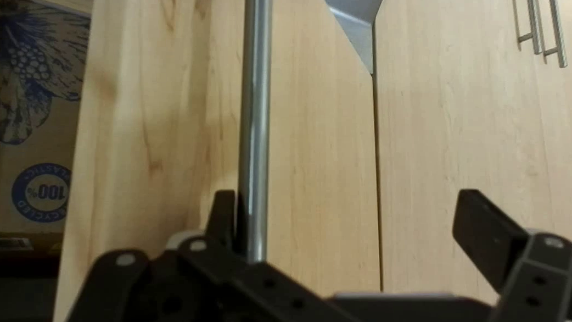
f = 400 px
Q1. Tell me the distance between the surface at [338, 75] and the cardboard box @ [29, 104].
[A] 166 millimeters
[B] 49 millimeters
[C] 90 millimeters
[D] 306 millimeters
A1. D

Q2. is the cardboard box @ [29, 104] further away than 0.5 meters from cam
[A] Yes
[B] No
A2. B

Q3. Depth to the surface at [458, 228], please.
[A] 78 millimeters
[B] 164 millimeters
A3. B

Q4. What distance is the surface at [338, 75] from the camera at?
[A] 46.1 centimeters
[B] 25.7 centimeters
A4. A

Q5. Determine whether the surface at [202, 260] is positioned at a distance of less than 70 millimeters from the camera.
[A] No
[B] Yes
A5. A

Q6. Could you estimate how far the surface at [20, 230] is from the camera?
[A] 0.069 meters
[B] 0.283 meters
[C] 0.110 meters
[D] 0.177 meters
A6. B

